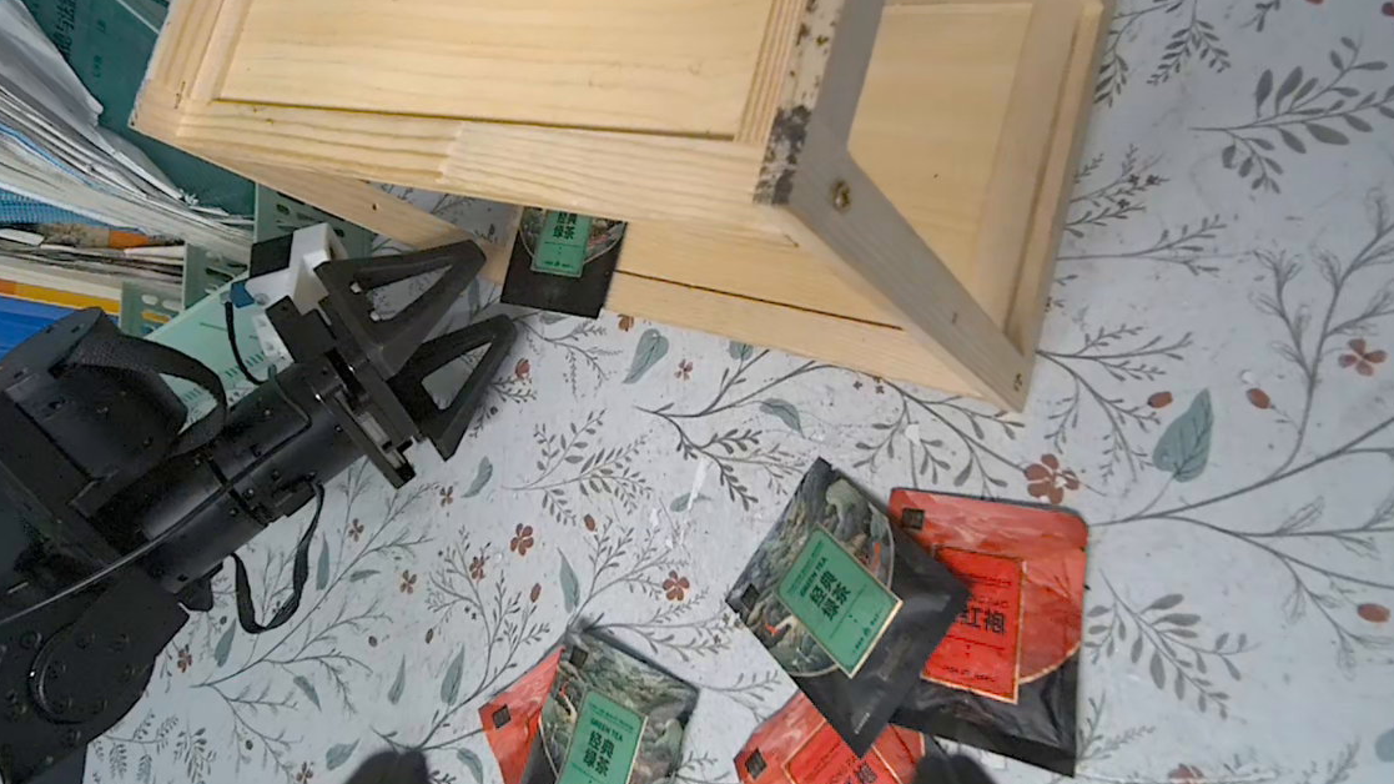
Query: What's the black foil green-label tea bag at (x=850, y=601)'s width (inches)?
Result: It's about 3.4 in across.
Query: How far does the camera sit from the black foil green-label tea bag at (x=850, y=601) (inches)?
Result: Somewhere near 14.3 in.
